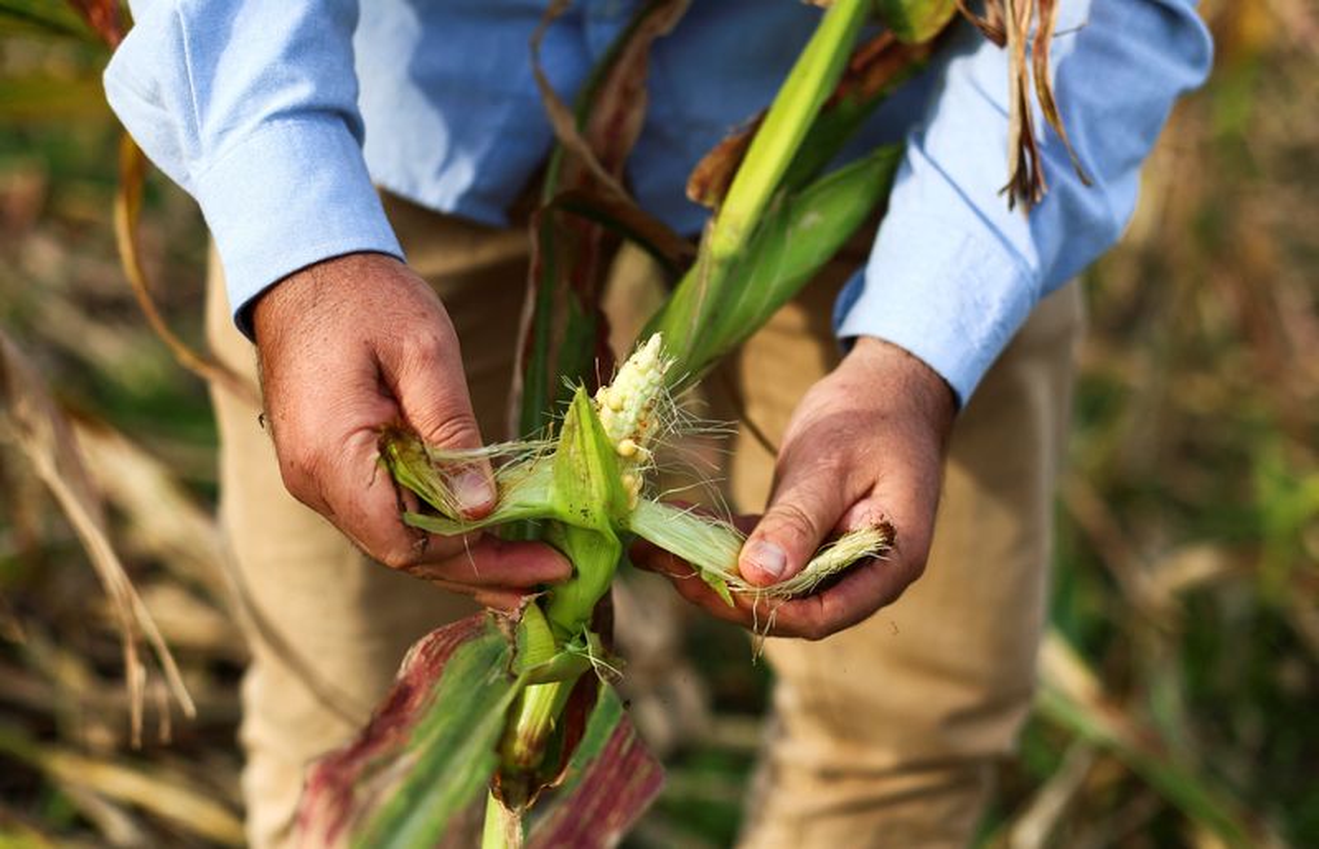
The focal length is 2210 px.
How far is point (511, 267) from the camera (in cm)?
114.2
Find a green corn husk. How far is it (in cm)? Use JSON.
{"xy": [604, 497], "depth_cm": 85.5}
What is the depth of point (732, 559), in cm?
87.0
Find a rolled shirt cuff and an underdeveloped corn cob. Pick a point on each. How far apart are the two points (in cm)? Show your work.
Rolled shirt cuff: at (291, 205), depth ≈ 88.1 cm
Underdeveloped corn cob: at (633, 411), depth ≈ 86.0 cm
Difference in the image plane ≈ 16.0 cm
Depth difference = 88.1 - 86.0 = 2.1 cm
Straight-line distance = sqrt(difference in the image plane^2 + depth difference^2) = sqrt(16.0^2 + 2.1^2) = 16.1 cm
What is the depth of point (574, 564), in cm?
88.6
